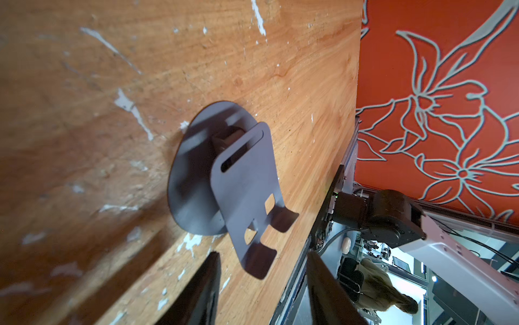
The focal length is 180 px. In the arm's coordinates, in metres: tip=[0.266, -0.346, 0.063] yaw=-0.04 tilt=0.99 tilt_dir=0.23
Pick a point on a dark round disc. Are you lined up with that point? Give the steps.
Dark round disc: at (193, 205)
Going straight down, the gripper lands at: (207, 230)
Error right in the picture ≈ -0.009 m
Error up in the picture ≈ 0.021 m
Picture right, in the arm's axes = (cos(yaw), sin(yaw)) = (cos(-0.04), sin(-0.04)) = (0.999, -0.040)
Picture up, in the arm's axes = (-sin(yaw), cos(yaw)) = (0.040, 0.999)
Move = error right × picture right + error up × picture up = -0.009 × (0.999, -0.040) + 0.021 × (0.040, 0.999) = (-0.008, 0.021) m
New position = tip + move = (0.266, -0.346) + (-0.008, 0.021) = (0.258, -0.325) m
Distance to move = √((-0.008)² + 0.021²) = 0.022 m
Lined up (within 0.02 m)? 0.022 ≥ 0.02, so no
